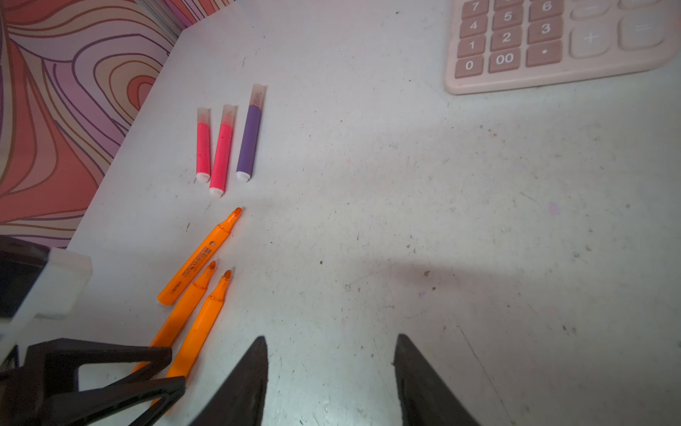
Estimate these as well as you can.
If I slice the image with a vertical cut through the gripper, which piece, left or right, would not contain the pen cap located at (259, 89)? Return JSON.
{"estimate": "right"}
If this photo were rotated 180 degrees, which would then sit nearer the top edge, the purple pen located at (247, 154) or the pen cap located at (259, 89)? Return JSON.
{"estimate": "the purple pen"}
